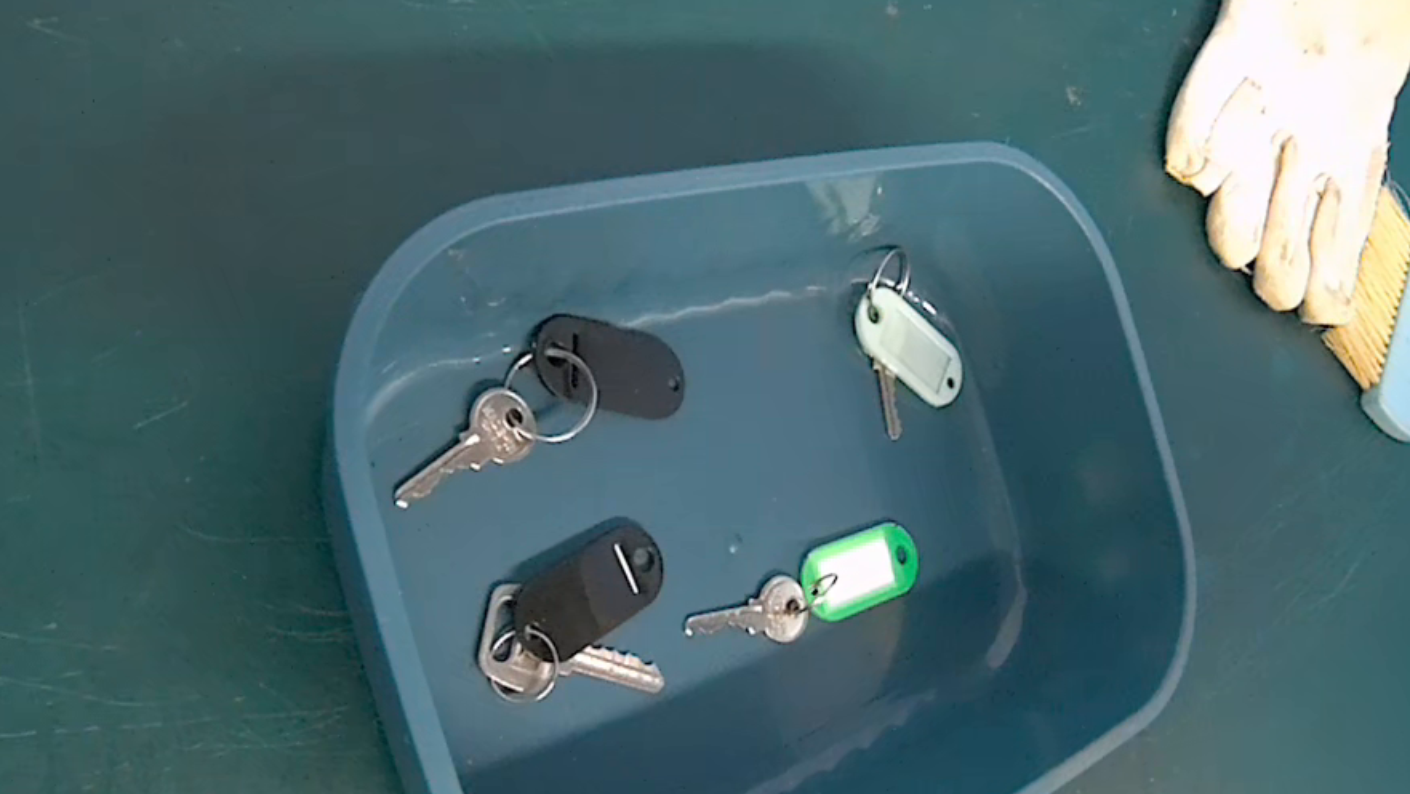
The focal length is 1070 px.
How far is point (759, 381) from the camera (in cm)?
32.7
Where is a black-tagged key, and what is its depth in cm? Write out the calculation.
Location: (634, 364)
Opposite edges: (535, 351), (684, 382)
Apparent span = √((684 − 535)² + (382 − 351)²) = 152 px
True span ≈ 4.3 cm
Depth = focal length × true span / apparent span = 1070 × 4.3 / 152 = 30.3 cm
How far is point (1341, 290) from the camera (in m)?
0.50
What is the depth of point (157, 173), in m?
0.25
